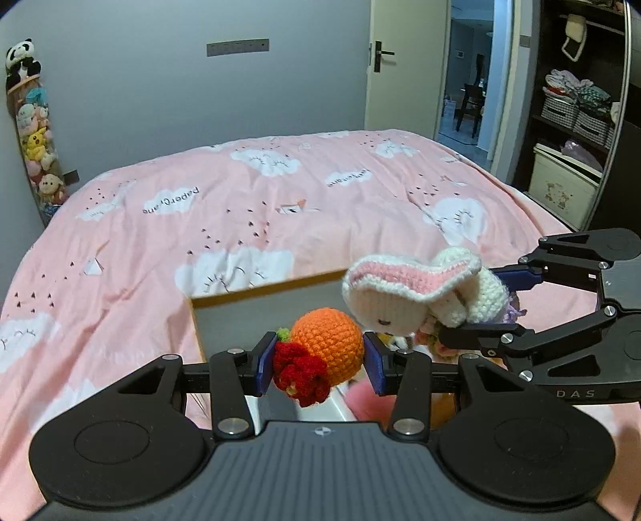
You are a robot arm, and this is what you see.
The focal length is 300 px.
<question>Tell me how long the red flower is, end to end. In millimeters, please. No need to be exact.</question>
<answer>approx. 30 mm</answer>
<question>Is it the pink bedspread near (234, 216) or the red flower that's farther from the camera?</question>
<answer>the pink bedspread</answer>
